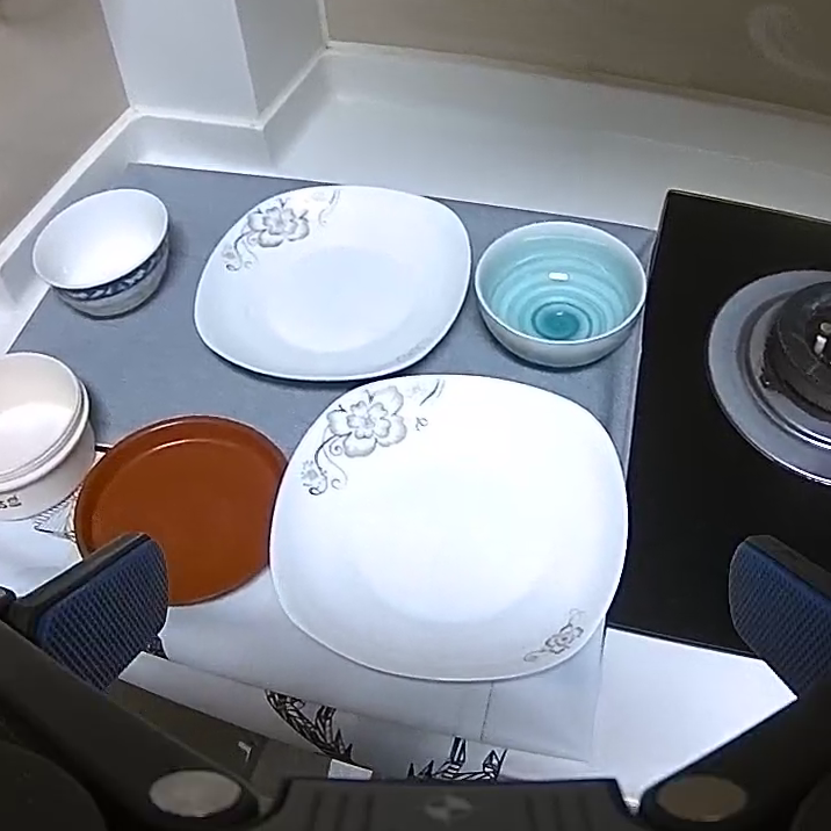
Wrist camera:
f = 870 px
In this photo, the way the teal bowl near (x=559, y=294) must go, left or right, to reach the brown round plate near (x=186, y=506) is left.
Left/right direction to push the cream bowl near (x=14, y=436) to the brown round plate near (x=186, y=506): right.
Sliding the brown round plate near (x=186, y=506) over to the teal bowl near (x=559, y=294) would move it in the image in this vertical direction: up.
